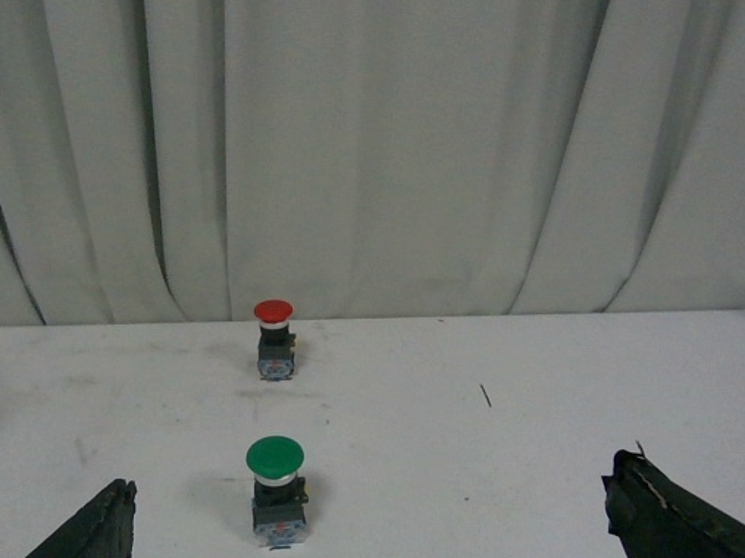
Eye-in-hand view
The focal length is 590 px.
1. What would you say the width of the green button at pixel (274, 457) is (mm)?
36
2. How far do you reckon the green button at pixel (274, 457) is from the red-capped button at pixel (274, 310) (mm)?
214
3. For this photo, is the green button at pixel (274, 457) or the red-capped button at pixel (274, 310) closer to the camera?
green button
